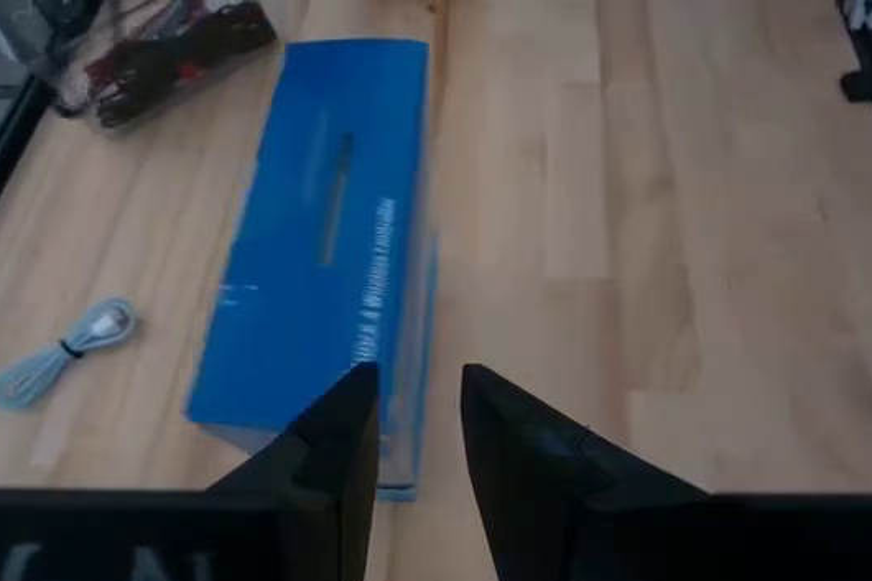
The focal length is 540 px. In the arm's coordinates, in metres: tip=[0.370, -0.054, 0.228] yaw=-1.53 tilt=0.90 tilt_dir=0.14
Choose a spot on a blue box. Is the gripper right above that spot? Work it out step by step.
Blue box: pixel (328, 290)
Where the gripper would land: (448, 543)
Gap right in the picture ~ -0.034 m
Gap up in the picture ~ 0.055 m
Picture right, in the arm's axes = (cos(yaw), sin(yaw)) = (cos(-1.53), sin(-1.53)) = (0.041, -0.999)
Picture up, in the arm's axes = (-sin(yaw), cos(yaw)) = (0.999, 0.041)
Move = gap right * picture right + gap up * picture up = -0.034 * (0.041, -0.999) + 0.055 * (0.999, 0.041) = (0.054, 0.036) m
New position = tip + move = (0.370, -0.054) + (0.054, 0.036) = (0.424, -0.018) m
Length of the move = sqrt(0.054**2 + 0.036**2) = 0.065 m
Lined up (within 0.02 m)? 0.065 >= 0.02, so no
